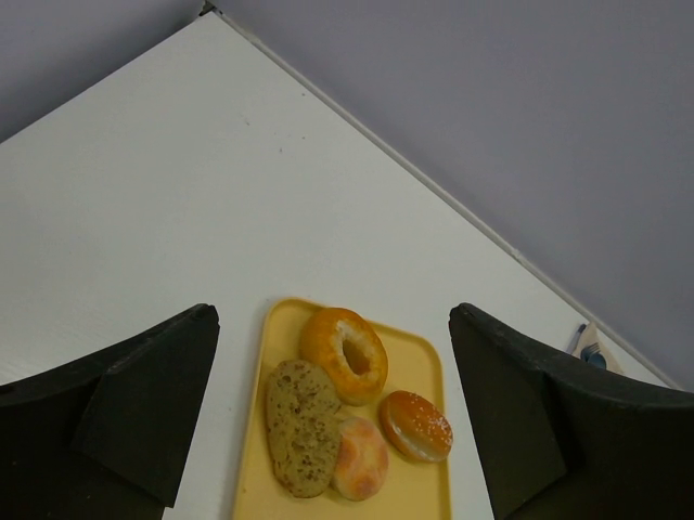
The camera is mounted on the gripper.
Input: Along the viewing direction, how far away is the bagel at 344,352?
Output: 41.3cm
Input: Determine the distance from the bagel at 344,352 to the surface at 113,78.
Output: 36.9cm
Input: Let me know the depth of the yellow tray at 411,477.
Output: 41.8cm
Input: The surface at 432,479 — depth?
Output: 43.0cm
Input: Am I right that the surface at 500,197 is closer to the camera than the surface at 201,167, or not? True or false?
Output: false
Input: I need to know: is the surface at 113,78 nearer the camera than the surface at 654,399 is? True or false?
Output: false
Input: At what distance from the camera does the surface at 617,384 appear?
Output: 7.8cm
